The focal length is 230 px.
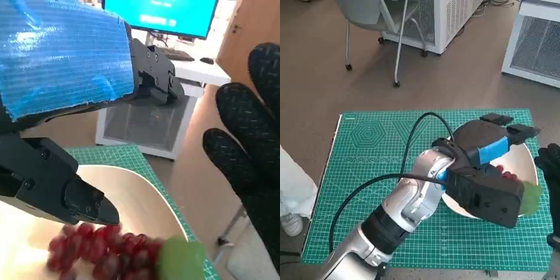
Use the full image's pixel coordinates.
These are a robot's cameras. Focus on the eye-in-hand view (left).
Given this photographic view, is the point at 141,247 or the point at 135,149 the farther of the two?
the point at 135,149

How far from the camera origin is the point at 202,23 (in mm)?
1224

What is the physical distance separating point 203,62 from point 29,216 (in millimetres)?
1383

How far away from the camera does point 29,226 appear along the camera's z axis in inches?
11.07

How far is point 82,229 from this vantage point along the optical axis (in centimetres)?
24.4

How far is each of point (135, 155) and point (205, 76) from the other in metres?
0.880

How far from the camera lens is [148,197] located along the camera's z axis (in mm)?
331

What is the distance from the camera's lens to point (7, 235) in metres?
0.261

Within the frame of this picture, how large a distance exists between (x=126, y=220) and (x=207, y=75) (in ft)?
3.456

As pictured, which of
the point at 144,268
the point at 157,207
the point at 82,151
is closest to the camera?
the point at 144,268

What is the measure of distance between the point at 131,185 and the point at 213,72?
3.532ft

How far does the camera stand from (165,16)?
1196 mm

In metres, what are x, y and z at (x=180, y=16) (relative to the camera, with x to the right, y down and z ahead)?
(0.212, -0.651, 1.200)

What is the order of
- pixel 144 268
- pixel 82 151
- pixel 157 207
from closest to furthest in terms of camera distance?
1. pixel 144 268
2. pixel 157 207
3. pixel 82 151

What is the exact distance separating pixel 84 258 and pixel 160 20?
123.9 centimetres

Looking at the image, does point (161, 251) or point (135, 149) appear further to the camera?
point (135, 149)

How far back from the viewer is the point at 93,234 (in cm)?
24.6

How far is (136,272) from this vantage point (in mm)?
228

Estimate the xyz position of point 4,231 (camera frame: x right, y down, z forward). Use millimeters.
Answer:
(-156, 106, 258)

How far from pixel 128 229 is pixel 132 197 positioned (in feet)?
0.152

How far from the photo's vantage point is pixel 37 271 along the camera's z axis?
0.247m

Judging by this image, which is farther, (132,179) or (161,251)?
(132,179)

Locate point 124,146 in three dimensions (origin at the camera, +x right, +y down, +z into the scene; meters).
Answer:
(-0.035, 0.014, 0.509)
